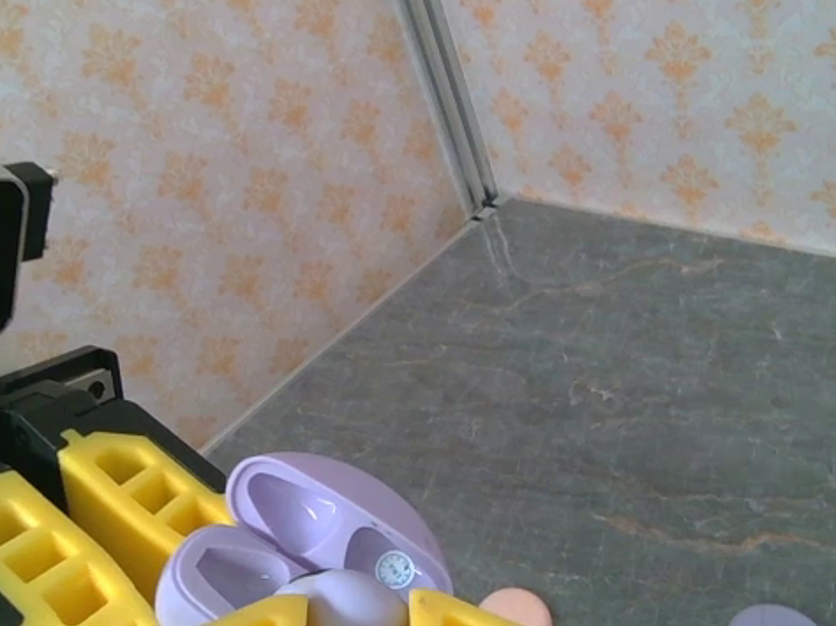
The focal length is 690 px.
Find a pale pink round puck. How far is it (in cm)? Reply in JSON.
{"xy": [512, 602], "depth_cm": 43.8}
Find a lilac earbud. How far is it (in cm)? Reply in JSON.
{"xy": [358, 619], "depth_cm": 8.7}
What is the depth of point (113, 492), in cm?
15.1
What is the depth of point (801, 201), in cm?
59.1
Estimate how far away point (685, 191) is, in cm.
67.6
